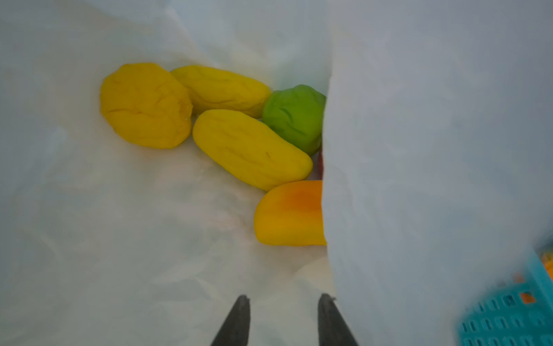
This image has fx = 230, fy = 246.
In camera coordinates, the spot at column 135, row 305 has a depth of 16.9 cm.
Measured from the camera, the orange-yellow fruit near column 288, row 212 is 19.9 cm away.
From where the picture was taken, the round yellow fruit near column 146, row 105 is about 20.0 cm away.
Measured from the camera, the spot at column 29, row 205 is 19.1 cm away.
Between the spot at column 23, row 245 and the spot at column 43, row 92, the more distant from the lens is the spot at column 43, row 92.
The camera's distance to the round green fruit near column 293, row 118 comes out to 23.1 cm.
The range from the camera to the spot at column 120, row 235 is 19.2 cm.
